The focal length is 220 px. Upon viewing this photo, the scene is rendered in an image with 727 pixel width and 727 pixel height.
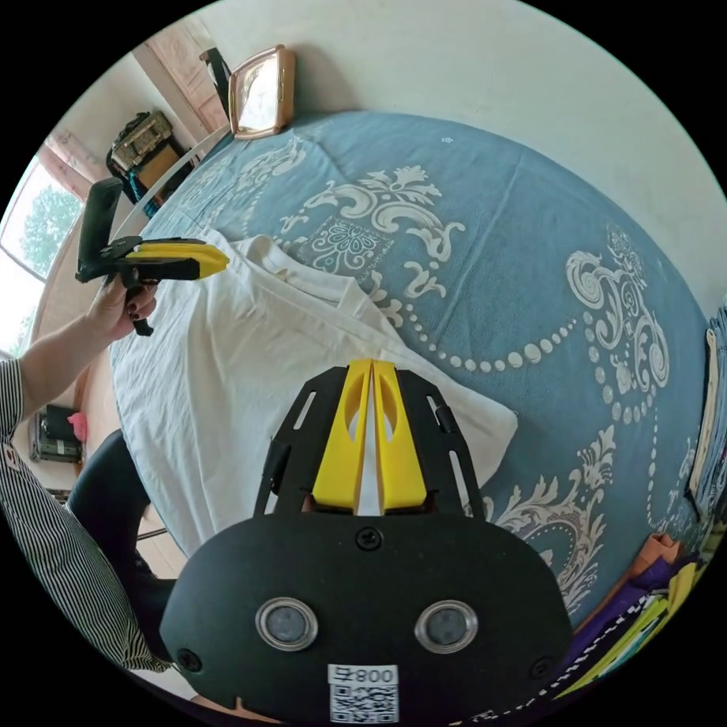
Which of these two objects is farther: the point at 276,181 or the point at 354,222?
the point at 276,181

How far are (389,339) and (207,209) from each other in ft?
2.19

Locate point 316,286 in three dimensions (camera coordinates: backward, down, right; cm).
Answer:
(-27.4, -10.1, -6.1)

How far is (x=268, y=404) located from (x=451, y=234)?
330mm

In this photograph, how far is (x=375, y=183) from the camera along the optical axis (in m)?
0.32

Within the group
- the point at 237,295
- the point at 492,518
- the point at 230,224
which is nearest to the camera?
the point at 492,518

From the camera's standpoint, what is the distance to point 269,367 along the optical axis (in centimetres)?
25.6

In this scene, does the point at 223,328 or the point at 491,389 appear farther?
the point at 223,328

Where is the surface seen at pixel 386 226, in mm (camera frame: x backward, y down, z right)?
(-290, -203, 33)

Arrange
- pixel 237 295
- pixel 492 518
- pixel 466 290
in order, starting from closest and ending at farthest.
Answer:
pixel 492 518 < pixel 466 290 < pixel 237 295

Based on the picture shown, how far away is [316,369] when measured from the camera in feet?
0.79

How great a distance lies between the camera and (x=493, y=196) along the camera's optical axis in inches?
10.42

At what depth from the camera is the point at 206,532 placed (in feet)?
0.69

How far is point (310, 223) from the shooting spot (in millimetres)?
324

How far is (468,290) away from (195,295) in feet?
1.48

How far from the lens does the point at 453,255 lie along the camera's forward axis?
10.11 inches

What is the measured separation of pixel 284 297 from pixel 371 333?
0.443ft

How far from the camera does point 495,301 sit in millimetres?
231

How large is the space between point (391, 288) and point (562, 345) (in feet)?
0.74

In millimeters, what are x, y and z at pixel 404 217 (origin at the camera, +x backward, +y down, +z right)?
(-288, -221, 61)

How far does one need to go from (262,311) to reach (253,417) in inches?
5.61

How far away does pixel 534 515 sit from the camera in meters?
0.16
